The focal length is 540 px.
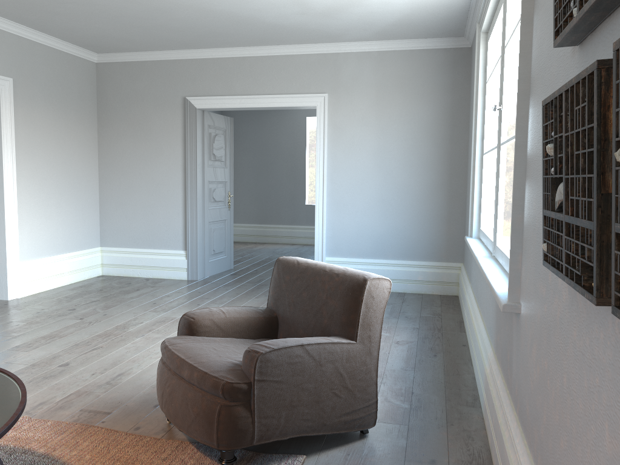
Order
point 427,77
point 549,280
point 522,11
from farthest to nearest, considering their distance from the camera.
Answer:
1. point 427,77
2. point 522,11
3. point 549,280

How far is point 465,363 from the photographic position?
367 cm

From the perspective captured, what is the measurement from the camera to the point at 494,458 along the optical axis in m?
2.33

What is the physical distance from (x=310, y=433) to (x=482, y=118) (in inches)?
119

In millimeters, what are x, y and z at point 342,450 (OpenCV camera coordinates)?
(152, 1017, 2470)

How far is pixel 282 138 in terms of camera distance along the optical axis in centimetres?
1033

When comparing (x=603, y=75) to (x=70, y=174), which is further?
(x=70, y=174)

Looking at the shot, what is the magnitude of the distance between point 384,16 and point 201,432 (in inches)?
159

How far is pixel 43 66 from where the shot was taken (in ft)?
18.9

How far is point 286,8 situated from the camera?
186 inches

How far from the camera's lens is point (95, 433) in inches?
102

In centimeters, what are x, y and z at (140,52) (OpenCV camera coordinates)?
(-203, -211, 643)

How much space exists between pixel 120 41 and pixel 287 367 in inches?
196

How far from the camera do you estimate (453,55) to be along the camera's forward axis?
570 centimetres

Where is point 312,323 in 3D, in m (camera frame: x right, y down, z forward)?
(0.01, 0.47, 2.69)

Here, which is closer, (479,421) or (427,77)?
(479,421)

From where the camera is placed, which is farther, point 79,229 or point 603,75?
point 79,229

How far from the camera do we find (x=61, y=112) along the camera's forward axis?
19.9ft

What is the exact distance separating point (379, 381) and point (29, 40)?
4957mm

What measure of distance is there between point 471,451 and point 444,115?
4041 millimetres

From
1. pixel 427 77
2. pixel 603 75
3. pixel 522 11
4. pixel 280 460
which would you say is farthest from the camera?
pixel 427 77

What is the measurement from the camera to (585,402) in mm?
1158

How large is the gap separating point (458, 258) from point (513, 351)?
378 cm
